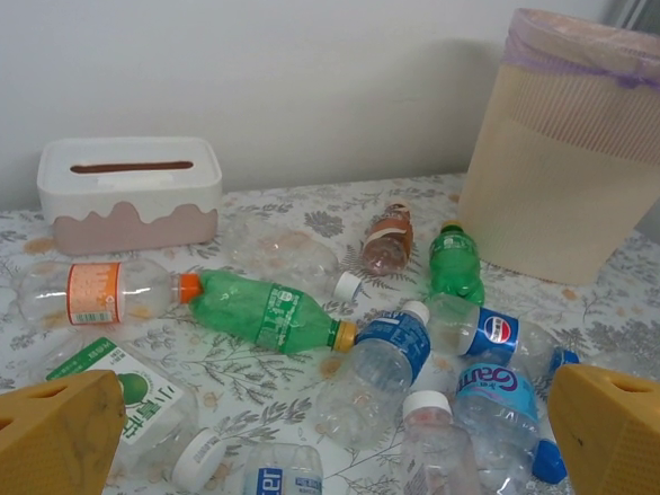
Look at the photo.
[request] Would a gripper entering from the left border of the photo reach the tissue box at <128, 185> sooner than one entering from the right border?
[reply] Yes
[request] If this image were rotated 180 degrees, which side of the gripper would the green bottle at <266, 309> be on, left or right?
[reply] Right
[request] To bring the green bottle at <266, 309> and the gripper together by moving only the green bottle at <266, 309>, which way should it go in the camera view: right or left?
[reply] Right
